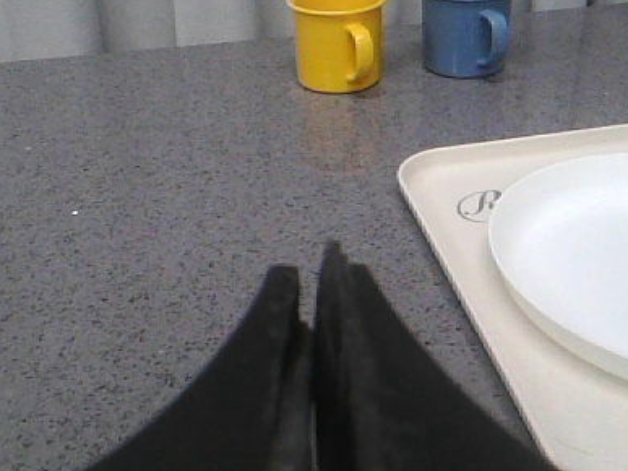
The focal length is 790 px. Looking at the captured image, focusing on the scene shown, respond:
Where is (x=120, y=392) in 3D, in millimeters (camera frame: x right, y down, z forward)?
(-81, 65, 346)

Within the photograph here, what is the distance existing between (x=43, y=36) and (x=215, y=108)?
8.21 inches

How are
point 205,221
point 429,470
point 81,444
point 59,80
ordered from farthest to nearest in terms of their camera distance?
1. point 59,80
2. point 205,221
3. point 81,444
4. point 429,470

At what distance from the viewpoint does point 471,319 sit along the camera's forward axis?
0.362 m

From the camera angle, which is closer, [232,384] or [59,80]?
[232,384]

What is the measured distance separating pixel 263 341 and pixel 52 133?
0.511 metres

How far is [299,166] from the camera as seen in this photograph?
50.9cm

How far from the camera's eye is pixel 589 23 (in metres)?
0.719

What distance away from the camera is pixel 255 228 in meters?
0.448

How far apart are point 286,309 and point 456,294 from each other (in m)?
0.293

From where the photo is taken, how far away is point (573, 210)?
0.437m

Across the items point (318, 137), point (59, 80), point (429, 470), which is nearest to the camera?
point (429, 470)

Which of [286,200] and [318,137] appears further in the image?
[318,137]

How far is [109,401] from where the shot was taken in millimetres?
342

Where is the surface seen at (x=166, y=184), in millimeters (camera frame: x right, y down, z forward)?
(-92, -32, 496)

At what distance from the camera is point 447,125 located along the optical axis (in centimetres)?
55.0

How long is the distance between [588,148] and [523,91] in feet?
0.351

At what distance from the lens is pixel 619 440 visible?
12.20 inches

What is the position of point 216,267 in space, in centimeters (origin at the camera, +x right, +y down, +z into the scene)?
(-5.0, 1.6, 41.8)

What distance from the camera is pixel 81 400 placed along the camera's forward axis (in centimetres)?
34.4

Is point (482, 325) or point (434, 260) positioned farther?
point (434, 260)

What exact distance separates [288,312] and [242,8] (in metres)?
0.641

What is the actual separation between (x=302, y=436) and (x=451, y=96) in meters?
0.533
